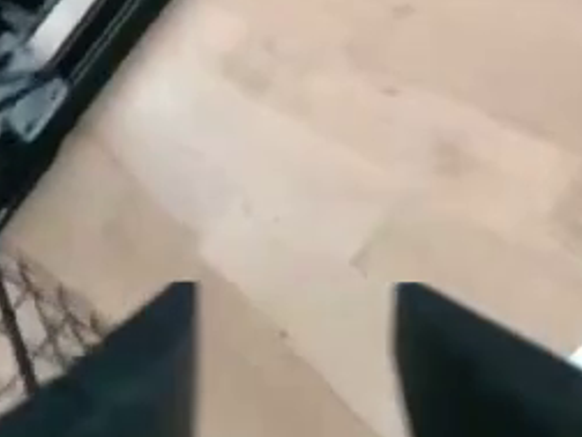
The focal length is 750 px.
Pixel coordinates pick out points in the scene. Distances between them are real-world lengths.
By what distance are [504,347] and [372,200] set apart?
0.282m

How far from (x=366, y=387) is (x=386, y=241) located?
0.221 ft

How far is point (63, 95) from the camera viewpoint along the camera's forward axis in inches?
21.90

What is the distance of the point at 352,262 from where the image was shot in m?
0.356

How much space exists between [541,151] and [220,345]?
6.96 inches

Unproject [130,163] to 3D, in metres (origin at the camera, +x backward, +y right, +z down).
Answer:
(-0.503, -0.110, -0.038)

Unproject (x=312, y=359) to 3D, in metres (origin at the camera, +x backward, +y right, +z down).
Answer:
(-0.343, 0.009, 0.063)

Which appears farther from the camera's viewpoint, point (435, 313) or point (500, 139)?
point (500, 139)

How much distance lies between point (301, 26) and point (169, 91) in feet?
0.363

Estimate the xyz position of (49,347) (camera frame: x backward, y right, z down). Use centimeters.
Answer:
(-46.1, -15.2, 8.1)

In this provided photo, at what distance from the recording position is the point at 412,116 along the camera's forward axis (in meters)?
0.373

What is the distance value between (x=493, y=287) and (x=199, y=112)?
0.793ft

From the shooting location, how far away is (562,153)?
0.317 meters

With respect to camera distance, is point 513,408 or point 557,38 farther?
point 557,38

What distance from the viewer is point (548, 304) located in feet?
0.957

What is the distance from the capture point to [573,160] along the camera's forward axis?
1.026 feet

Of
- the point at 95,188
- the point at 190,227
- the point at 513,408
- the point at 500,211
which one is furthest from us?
the point at 95,188

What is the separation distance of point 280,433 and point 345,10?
0.243 metres

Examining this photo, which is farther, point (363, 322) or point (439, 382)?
point (363, 322)

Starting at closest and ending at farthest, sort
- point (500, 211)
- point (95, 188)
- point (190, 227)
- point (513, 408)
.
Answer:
1. point (513, 408)
2. point (500, 211)
3. point (190, 227)
4. point (95, 188)

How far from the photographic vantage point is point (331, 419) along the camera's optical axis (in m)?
0.323

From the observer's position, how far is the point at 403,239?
344 mm

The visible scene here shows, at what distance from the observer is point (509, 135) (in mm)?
336
